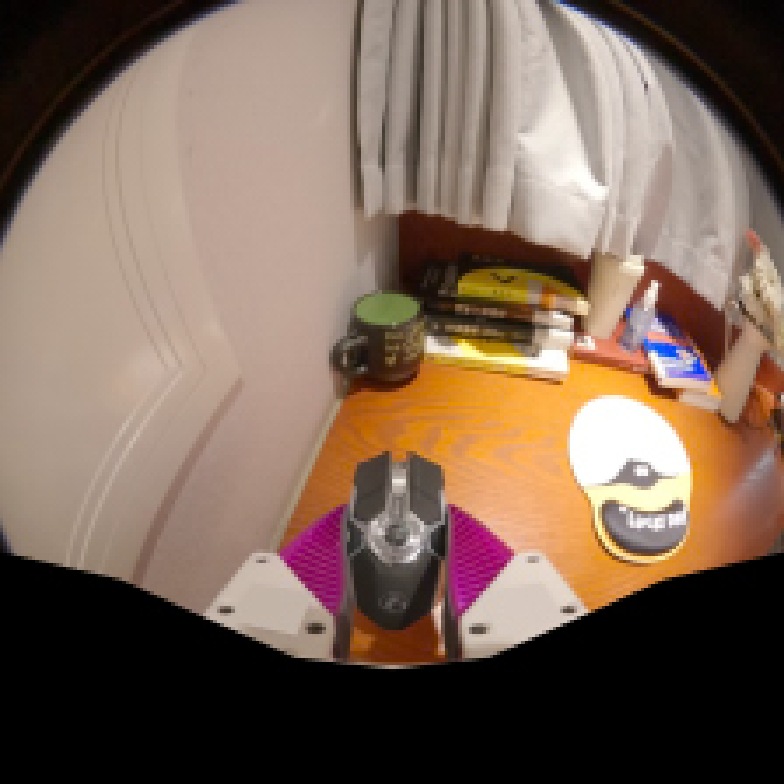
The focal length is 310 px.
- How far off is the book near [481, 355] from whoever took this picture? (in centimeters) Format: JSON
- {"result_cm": 40.8}
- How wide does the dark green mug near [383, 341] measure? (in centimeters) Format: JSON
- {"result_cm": 8.9}
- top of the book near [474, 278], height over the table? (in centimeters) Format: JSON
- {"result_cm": 9.6}
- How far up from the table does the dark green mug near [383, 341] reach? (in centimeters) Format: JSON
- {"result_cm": 10.0}
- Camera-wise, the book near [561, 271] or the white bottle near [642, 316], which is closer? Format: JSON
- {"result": "white bottle"}
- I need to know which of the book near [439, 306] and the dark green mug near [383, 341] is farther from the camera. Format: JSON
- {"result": "book"}
